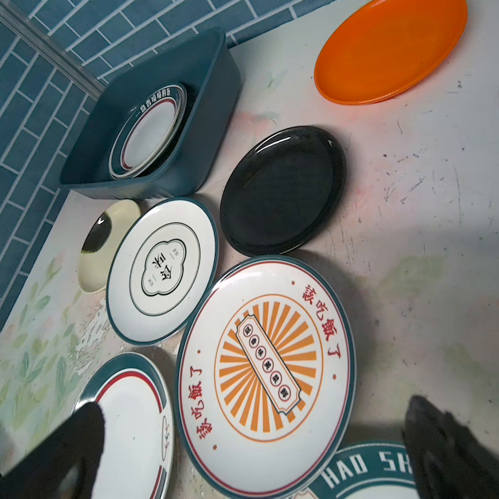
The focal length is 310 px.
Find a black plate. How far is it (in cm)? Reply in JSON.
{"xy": [285, 186], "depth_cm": 34.1}
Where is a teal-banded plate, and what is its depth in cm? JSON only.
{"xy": [128, 390], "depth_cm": 36.1}
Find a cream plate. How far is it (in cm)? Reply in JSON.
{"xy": [266, 359], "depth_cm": 26.8}
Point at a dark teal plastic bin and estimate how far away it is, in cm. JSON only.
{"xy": [197, 63], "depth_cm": 51.9}
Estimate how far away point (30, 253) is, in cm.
72.1
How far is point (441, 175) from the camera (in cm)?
25.7
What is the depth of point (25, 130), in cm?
70.7
